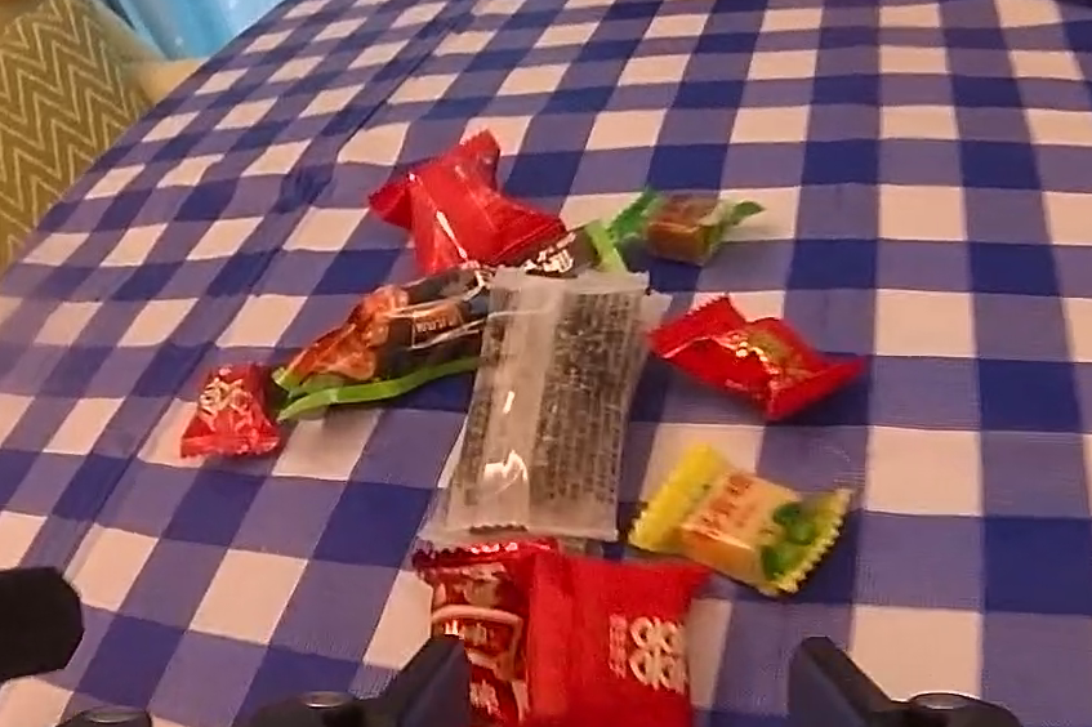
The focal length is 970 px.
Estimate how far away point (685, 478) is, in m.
0.232
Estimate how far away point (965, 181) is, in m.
0.306
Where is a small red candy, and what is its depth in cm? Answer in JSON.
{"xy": [231, 422], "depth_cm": 27.3}
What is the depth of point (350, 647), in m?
0.224
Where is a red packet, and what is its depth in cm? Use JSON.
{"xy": [761, 364], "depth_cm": 24.0}
